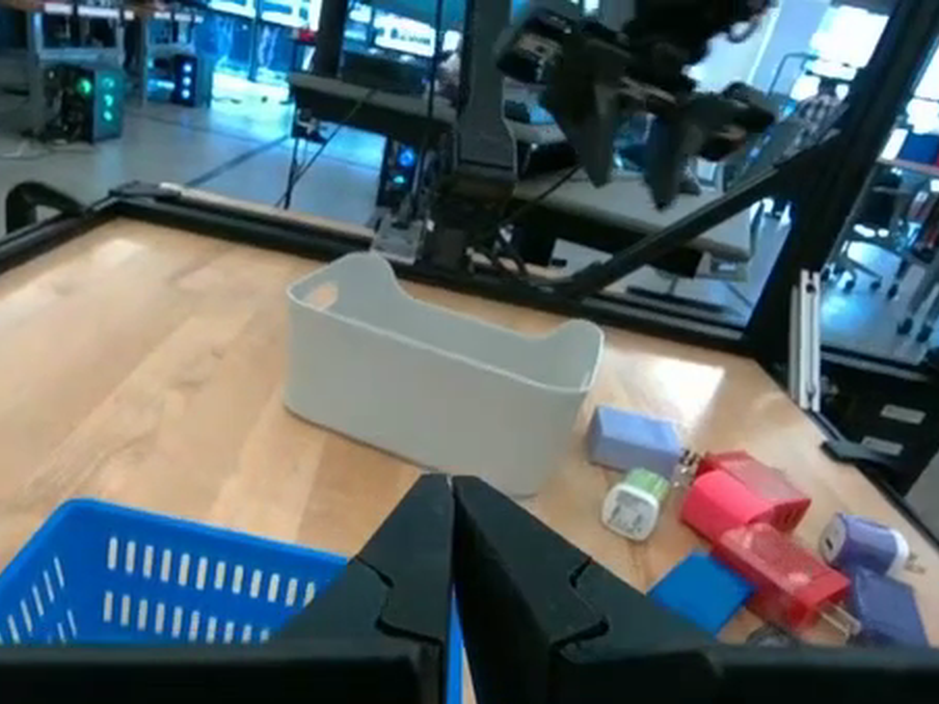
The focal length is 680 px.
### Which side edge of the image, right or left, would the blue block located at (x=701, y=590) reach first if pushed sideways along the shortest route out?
Right

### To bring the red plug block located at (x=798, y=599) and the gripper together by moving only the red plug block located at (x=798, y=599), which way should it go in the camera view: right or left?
Left

